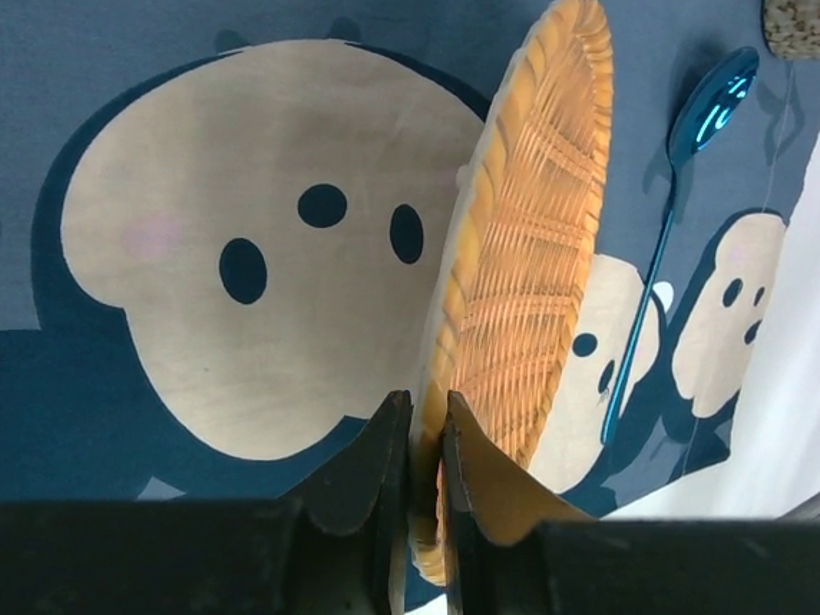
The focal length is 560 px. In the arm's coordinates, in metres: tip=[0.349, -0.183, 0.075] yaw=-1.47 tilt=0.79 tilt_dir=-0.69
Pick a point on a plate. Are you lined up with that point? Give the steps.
Plate: at (528, 264)
Spot straight below the gripper: (329, 345)
Offset right in the picture: about 0.074 m
Offset up in the picture: about 0.021 m
Picture right, in the arm's axes = (cos(yaw), sin(yaw)) = (cos(-1.47), sin(-1.47)) = (0.101, -0.995)
Picture up, in the arm's axes = (-sin(yaw), cos(yaw)) = (0.995, 0.101)
Move = offset right * picture right + offset up * picture up = 0.074 * (0.101, -0.995) + 0.021 * (0.995, 0.101) = (0.028, -0.072) m
Target = tip + move = (0.349, -0.183) + (0.028, -0.072) = (0.377, -0.255) m
Length of the move = sqrt(0.028^2 + (-0.072)^2) = 0.077 m
Lined up (within 0.02 m)? 0.077 >= 0.02, so no
